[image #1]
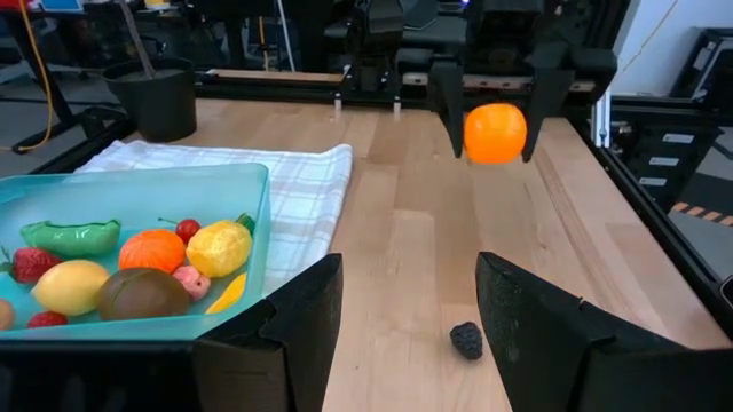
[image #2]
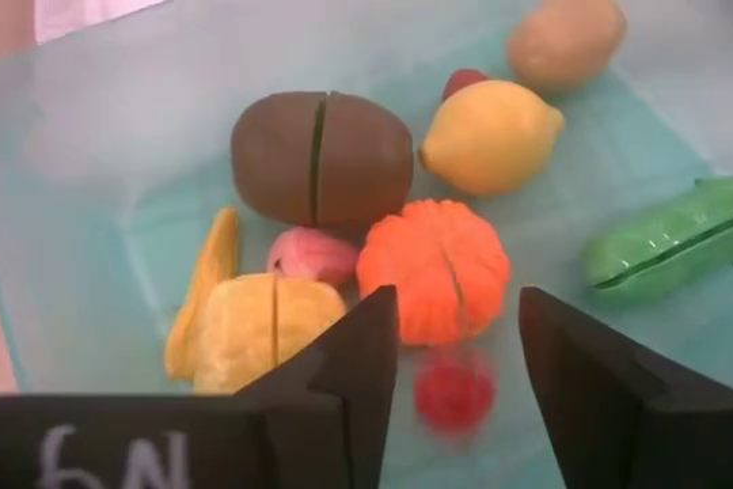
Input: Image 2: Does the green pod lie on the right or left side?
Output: right
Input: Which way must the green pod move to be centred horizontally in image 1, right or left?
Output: right
